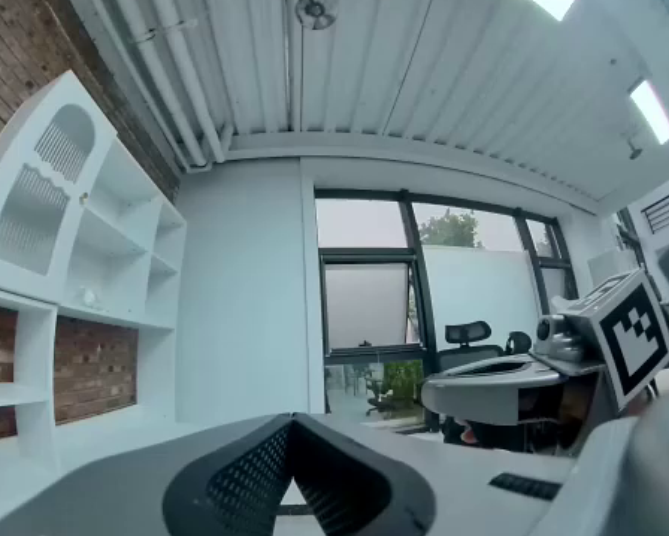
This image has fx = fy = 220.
The point at 247,341 — depth? Answer: 1.29 m
For this image, is the point at 353,332 less than 5 m away from the camera? Answer: Yes
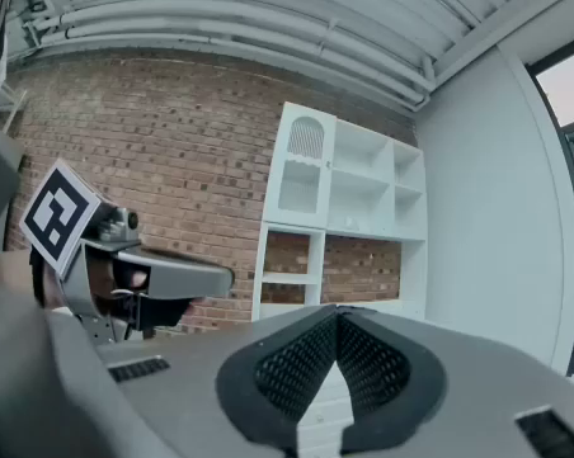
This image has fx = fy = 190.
The point at 234,146 — depth? Answer: 1.19 m
For this image, is the point at 467,72 less than 0.3 m away from the camera? Answer: No
